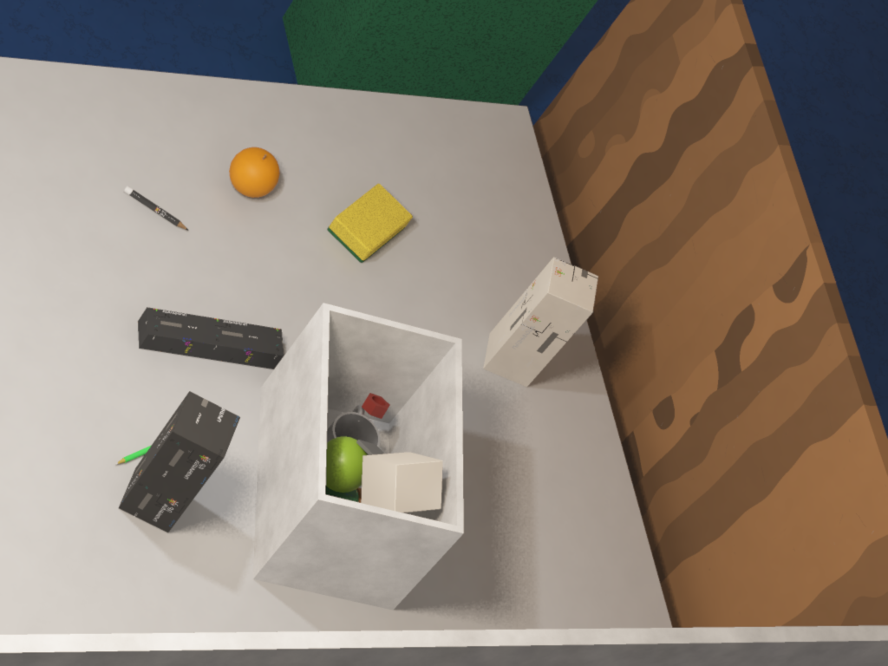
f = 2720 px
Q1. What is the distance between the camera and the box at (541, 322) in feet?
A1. 12.5

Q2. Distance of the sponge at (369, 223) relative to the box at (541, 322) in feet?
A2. 1.0

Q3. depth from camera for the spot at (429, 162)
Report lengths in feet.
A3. 13.4

